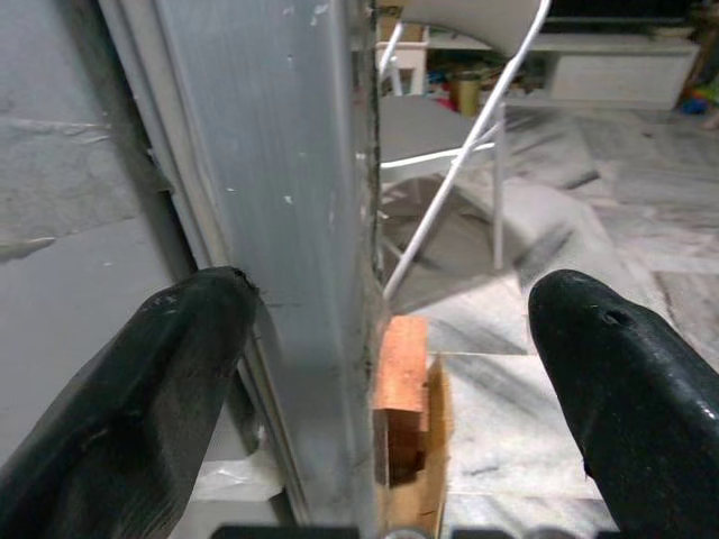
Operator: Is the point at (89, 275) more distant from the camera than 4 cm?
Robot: Yes
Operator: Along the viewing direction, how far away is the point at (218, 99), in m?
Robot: 0.081 m
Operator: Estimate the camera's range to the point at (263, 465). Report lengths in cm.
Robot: 15.5 cm
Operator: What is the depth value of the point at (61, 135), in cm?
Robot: 8.2 cm
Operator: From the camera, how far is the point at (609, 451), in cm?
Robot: 7.1 cm
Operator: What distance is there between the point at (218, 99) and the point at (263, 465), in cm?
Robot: 12.3 cm
